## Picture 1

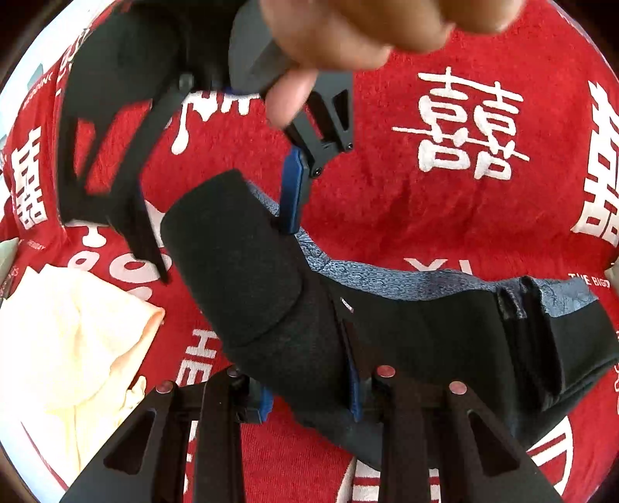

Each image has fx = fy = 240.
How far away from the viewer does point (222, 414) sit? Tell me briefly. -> 5.8 cm from the camera.
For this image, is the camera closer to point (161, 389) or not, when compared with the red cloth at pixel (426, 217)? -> yes
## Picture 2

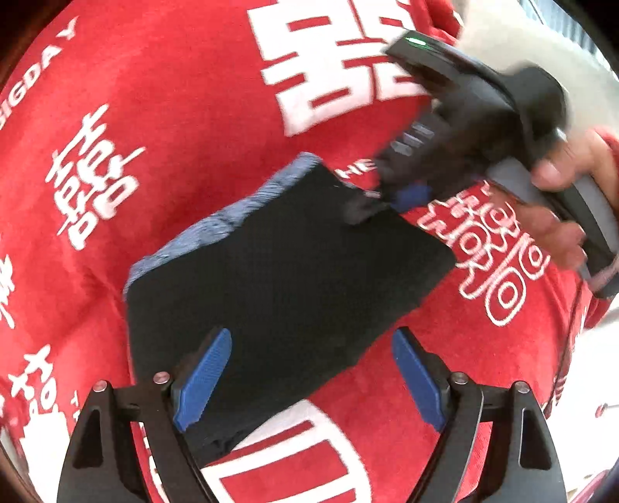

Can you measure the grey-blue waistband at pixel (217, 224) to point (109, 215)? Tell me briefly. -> Just about 16.7 cm.
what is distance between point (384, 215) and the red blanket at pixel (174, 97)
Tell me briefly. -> Best guess: 27.2 cm.
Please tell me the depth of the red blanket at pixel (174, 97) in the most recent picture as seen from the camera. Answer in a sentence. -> The camera is 19.3 cm from the red blanket at pixel (174, 97) in the most recent picture.
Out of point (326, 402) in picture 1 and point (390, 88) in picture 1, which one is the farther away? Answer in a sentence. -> I'd go with point (390, 88) in picture 1.
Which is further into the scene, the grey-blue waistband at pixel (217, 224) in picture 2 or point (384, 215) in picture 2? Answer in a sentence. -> That would be the grey-blue waistband at pixel (217, 224) in picture 2.
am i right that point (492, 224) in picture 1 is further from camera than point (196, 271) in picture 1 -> yes
